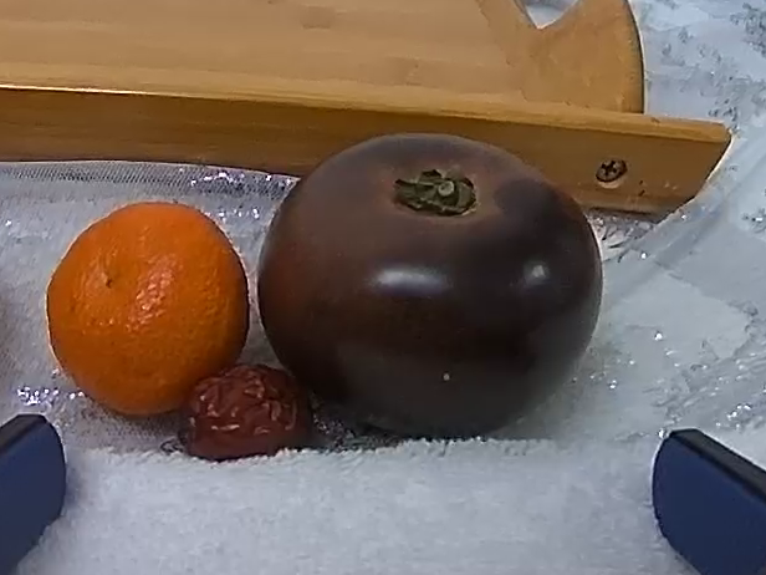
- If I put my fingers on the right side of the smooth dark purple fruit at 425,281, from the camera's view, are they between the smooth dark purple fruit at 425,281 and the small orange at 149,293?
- no
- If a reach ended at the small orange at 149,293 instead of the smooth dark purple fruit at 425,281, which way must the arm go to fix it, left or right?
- right
